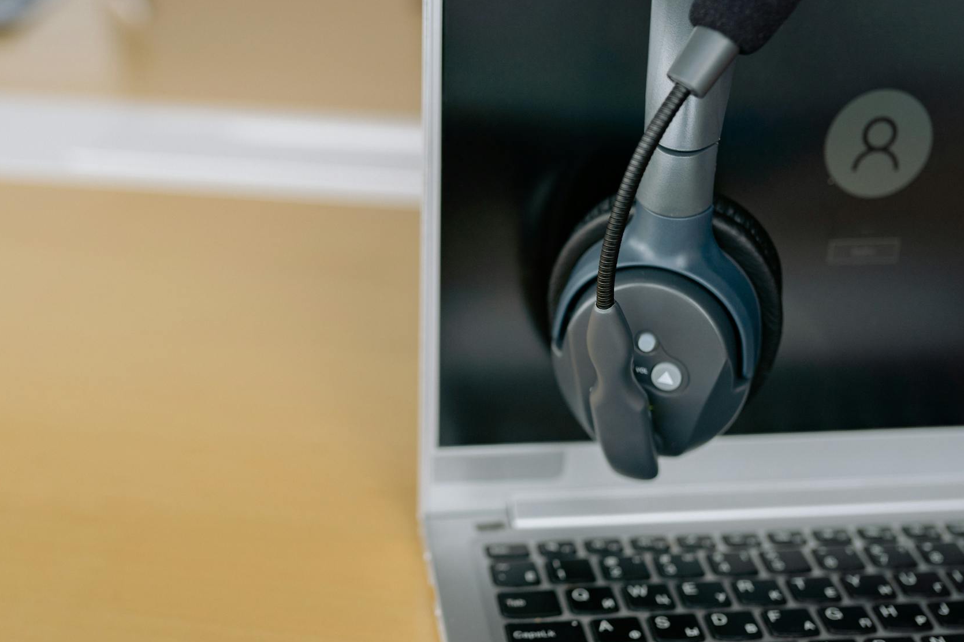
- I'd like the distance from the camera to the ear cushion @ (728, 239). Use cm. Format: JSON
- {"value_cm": 53.2}
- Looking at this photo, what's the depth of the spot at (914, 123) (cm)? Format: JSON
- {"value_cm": 56.3}
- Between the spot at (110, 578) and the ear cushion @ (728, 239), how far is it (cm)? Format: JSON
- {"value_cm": 24.4}
